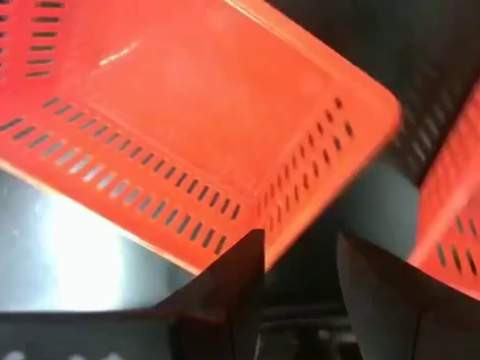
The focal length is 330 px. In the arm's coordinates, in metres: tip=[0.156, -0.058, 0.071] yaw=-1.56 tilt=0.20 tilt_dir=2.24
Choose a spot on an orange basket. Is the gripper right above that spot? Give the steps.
Orange basket: at (173, 110)
Going straight down, the gripper lands at: (315, 141)
Error right in the picture ≈ -0.096 m
Error up in the picture ≈ 0.013 m
Picture right, in the arm's axes = (cos(yaw), sin(yaw)) = (cos(-1.56), sin(-1.56)) = (0.011, -1.000)
Picture up, in the arm's axes = (-sin(yaw), cos(yaw)) = (1.000, 0.011)
Move = error right · picture right + error up · picture up = -0.096 · (0.011, -1.000) + 0.013 · (1.000, 0.011) = (0.012, 0.096) m
Target = tip + move = (0.156, -0.058) + (0.012, 0.096) = (0.168, 0.038) m
Length of the move = √(0.012² + 0.096²) = 0.097 m
Lined up (within 0.02 m)? 0.097 ≥ 0.02, so no
